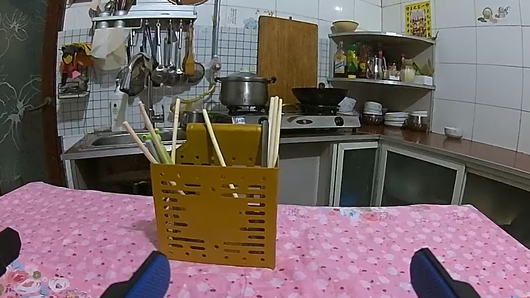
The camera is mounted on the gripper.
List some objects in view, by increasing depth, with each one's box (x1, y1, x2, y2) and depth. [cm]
silver gas stove: [230, 106, 361, 130]; 135.4 cm
metal cooking pot: [215, 72, 276, 107]; 135.6 cm
black wok: [292, 83, 347, 106]; 152.8 cm
white bowl: [444, 127, 463, 139]; 159.3 cm
wooden cutting board: [257, 15, 318, 104]; 177.3 cm

